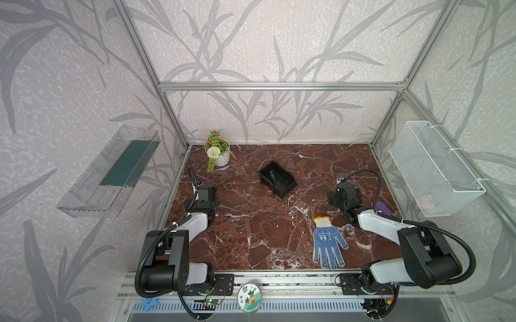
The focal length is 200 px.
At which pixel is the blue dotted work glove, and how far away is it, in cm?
(327, 238), 86.3 cm
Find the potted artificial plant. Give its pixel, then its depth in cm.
(217, 148), 99.0 cm
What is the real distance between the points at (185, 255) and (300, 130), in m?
0.944
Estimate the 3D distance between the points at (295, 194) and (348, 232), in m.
0.295
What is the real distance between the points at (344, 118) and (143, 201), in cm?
111.6
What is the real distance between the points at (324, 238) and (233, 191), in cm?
49.5
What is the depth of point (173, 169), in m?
1.157
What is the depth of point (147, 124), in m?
0.914
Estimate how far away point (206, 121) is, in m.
1.147
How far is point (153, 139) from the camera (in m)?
0.754
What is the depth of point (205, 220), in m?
0.645
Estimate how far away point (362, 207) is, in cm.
69.3
